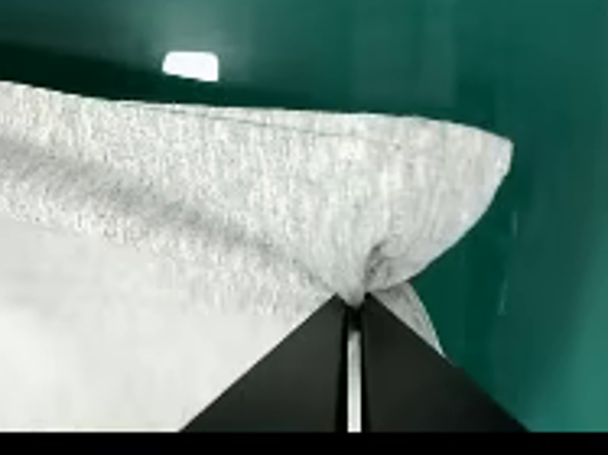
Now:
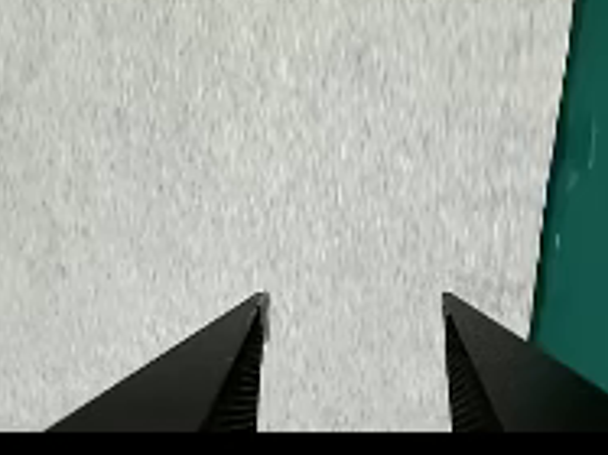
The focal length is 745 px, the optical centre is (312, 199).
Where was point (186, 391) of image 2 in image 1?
on the gripper
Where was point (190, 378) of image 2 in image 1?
on the gripper
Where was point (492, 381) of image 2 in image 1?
on the gripper
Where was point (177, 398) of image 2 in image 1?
on the gripper
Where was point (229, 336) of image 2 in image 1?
on the gripper
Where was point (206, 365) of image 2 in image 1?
on the gripper
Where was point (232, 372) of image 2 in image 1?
on the gripper
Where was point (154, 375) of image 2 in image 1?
on the gripper
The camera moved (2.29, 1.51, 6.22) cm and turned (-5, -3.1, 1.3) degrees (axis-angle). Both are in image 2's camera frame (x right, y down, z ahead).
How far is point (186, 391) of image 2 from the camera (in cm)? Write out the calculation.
Same point in image 1: it moves with the camera, so can't triangulate
Depth by eye ≈ 11.8 cm
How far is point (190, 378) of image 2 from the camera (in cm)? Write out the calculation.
Same point in image 1: it moves with the camera, so can't triangulate
Depth by eye ≈ 12.3 cm
